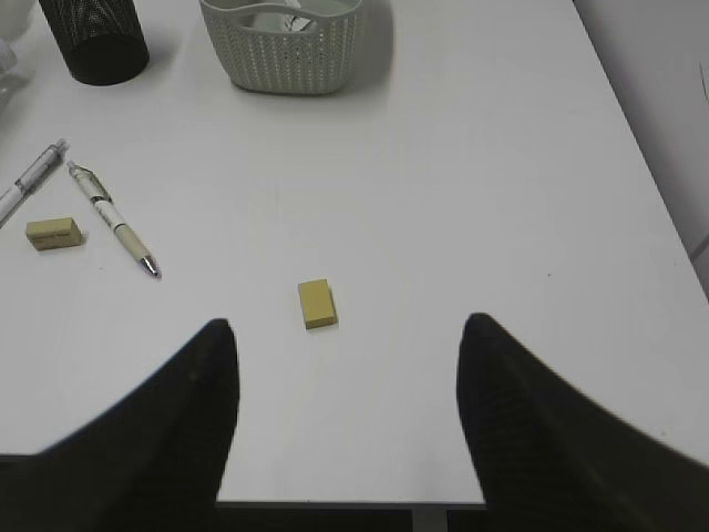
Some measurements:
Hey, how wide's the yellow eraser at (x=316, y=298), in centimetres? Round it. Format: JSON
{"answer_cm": 2}

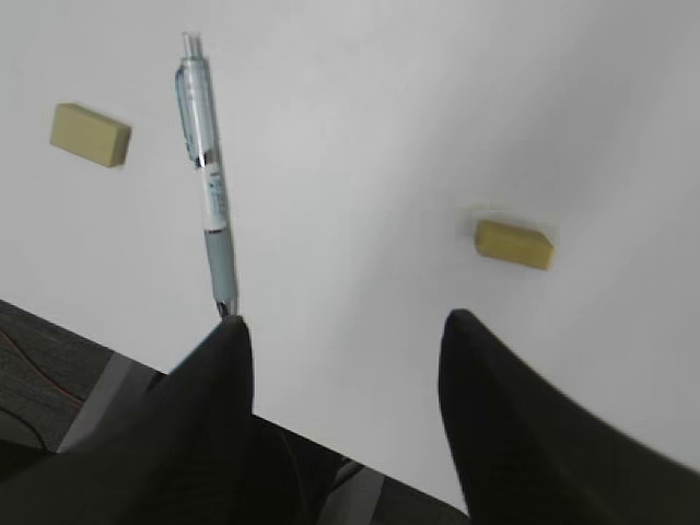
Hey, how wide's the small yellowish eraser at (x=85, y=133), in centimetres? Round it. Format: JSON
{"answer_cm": 2}

